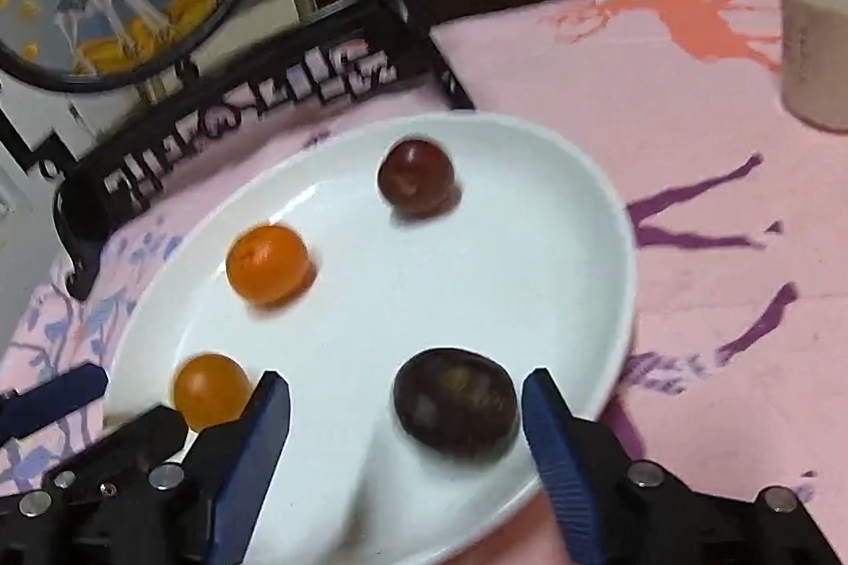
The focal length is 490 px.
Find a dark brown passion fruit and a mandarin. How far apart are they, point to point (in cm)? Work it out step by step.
Dark brown passion fruit: pixel (456, 401), depth ~ 14.9 cm
Mandarin: pixel (267, 264), depth ~ 23.5 cm
Gap in the image plane ~ 9.5 cm
Depth gap = 23.5 - 14.9 = 8.6 cm
Straight-line distance = sqrt(gap in the image plane**2 + depth gap**2) = sqrt(9.5**2 + 8.6**2) = 12.8 cm
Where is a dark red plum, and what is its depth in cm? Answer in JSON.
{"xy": [416, 177], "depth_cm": 23.8}
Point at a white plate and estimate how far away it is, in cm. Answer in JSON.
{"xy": [496, 286], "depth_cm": 20.8}
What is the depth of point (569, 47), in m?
0.347
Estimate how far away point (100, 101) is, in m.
1.178
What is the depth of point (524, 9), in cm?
42.9
